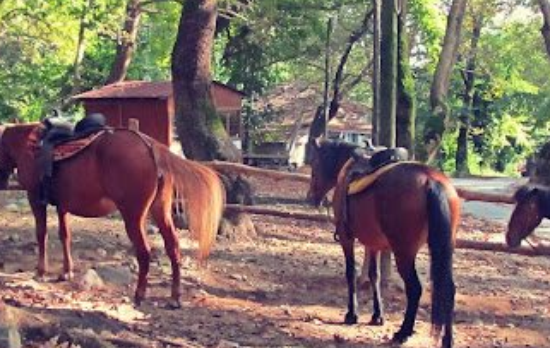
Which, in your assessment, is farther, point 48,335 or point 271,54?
point 271,54

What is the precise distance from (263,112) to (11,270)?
71.4 ft

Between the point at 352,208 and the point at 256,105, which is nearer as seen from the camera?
the point at 352,208

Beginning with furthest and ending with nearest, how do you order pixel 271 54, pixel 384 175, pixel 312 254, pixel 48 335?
pixel 271 54 > pixel 312 254 > pixel 384 175 > pixel 48 335

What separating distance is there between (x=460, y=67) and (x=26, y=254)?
28827 mm

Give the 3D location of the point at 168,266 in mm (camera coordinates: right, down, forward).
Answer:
(-1378, 1191, 7763)

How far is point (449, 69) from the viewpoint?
1662cm

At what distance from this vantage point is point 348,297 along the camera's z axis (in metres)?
6.88

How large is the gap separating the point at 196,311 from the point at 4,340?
2.26 metres

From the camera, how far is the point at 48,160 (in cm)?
629

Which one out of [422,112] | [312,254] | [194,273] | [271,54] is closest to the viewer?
[194,273]

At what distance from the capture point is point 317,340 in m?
5.72

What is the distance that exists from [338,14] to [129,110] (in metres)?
10.0

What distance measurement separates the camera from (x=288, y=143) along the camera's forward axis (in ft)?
92.1

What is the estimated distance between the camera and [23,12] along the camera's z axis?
40.1ft

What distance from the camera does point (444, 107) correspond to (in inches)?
606

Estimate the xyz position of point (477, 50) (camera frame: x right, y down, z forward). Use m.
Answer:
(10.49, -6.46, 32.23)

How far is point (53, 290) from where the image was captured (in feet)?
19.5

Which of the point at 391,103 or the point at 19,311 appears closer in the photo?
the point at 19,311

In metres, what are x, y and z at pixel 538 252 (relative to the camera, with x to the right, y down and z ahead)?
(2.90, 0.87, 6.91)

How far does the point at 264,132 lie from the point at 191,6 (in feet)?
59.5

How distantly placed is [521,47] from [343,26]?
37.3 feet

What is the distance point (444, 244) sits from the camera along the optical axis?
5.49 meters
